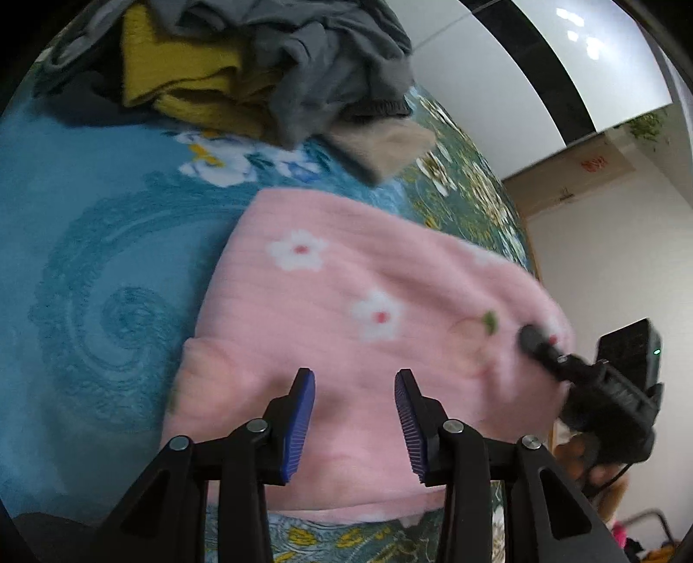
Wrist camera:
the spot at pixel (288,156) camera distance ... 28.4 cm
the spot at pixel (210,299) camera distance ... 14.0 cm
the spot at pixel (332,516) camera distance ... 13.3 cm
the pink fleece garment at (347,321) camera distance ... 16.1 cm
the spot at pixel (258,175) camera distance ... 24.7 cm
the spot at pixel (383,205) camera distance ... 36.4 cm
